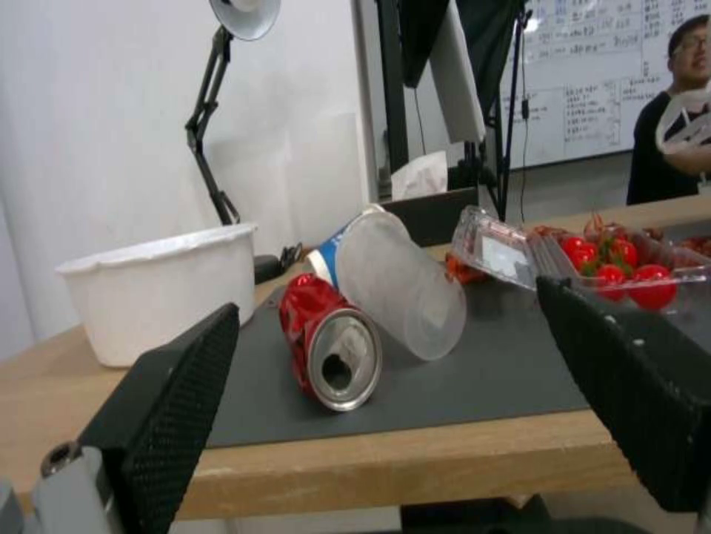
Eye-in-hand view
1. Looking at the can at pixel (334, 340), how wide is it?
It measures about 6.4 cm.
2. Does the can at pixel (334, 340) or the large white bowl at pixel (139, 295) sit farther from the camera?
The large white bowl is farther.
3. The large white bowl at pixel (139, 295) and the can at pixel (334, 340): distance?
Around 23.2 cm, point to point.
